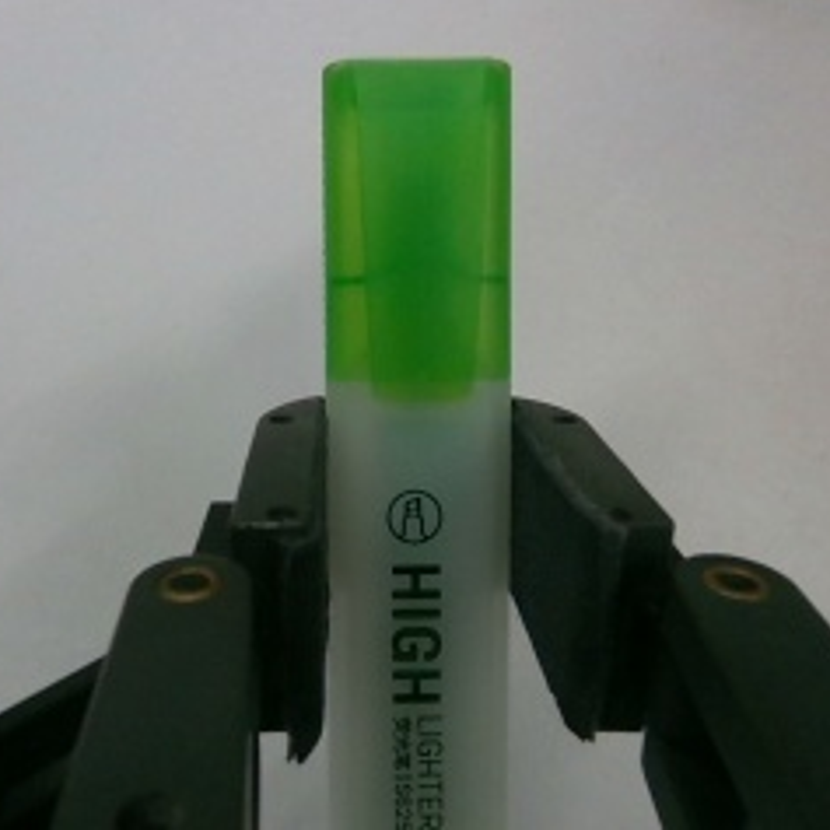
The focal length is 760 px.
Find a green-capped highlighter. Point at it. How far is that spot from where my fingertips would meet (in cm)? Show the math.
Where the fingertips would meet: pixel (418, 460), depth: about 11.4 cm
Green-capped highlighter: pixel (411, 110), depth: about 8.5 cm
Ahead = object depth - fingertip depth = 8.5 - 11.4 = -2.9 cm
Right of the fingertips: about -0.3 cm
Down from the fingertips: about -4.1 cm
Distance = sqrt(ahead^2 + right^2 + down^2) = sqrt((-2.9)^2 + (-0.3)^2 + (-4.1)^2) = 5.0 cm
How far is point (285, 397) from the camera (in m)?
0.199
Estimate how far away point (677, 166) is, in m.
0.238
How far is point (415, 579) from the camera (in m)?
0.090
